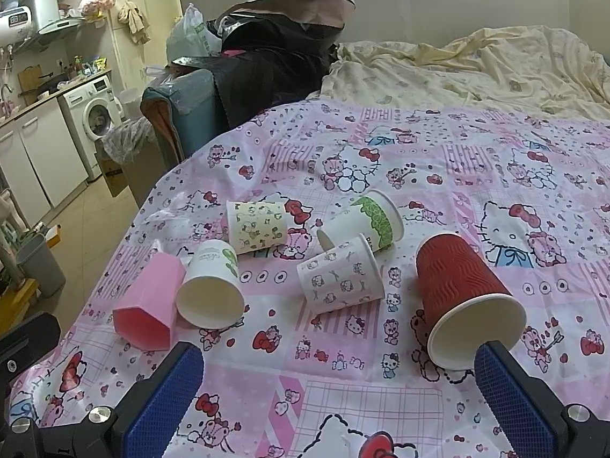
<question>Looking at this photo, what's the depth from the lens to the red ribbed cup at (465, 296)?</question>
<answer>236 mm</answer>
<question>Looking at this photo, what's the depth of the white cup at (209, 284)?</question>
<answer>297 mm</answer>
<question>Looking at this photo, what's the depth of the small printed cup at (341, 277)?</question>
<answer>302 mm</answer>
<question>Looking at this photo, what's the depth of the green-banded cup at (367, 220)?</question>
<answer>361 mm</answer>
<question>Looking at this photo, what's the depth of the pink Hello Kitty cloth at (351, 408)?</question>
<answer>253 mm</answer>
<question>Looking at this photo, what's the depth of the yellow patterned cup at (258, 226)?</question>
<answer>378 mm</answer>
